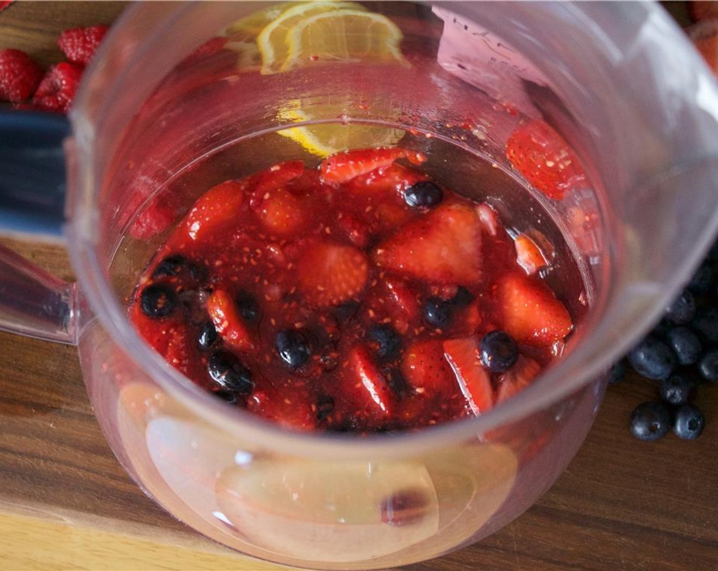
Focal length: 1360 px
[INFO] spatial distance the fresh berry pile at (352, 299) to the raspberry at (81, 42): 0.150 meters.
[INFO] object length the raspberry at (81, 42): 0.019 meters.
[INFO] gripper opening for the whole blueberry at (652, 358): 0.016 meters.
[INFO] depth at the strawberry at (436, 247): 0.443 meters.
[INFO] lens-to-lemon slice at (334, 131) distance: 0.467 meters.
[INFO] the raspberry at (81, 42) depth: 0.499 meters.
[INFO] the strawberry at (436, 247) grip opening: 0.024 meters.
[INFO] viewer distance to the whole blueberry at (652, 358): 0.470 meters.
